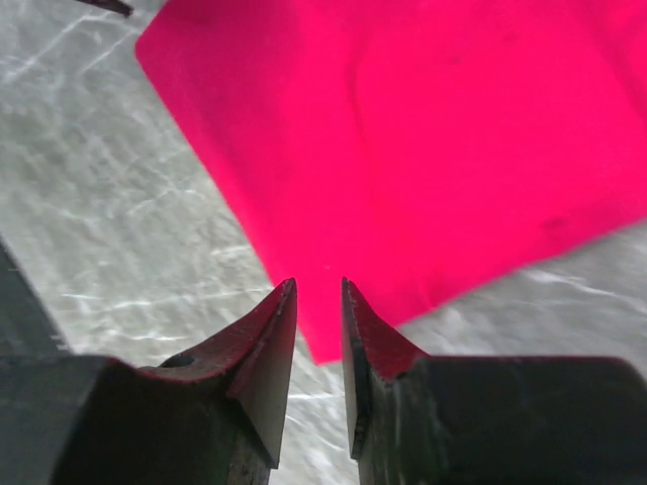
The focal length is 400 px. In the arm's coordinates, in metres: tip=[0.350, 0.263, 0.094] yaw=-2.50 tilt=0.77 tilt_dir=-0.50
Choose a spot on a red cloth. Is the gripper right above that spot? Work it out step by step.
Red cloth: at (414, 149)
Spot straight below the gripper: (370, 252)
Gap right in the image ≈ 0.021 m
Gap up in the image ≈ 0.054 m
Image right, in the arm's axes = (cos(yaw), sin(yaw)) = (cos(-2.50), sin(-2.50)) = (-0.801, -0.598)
Image up, in the arm's axes = (-sin(yaw), cos(yaw)) = (0.598, -0.801)
Move = gap right × image right + gap up × image up = 0.021 × (-0.801, -0.598) + 0.054 × (0.598, -0.801) = (0.015, -0.056) m
New position = tip + move = (0.350, 0.263) + (0.015, -0.056) = (0.365, 0.207) m
Length of the move = √(0.015² + (-0.056)²) = 0.058 m
Lined up (within 0.02 m)? 0.058 ≥ 0.02, so no
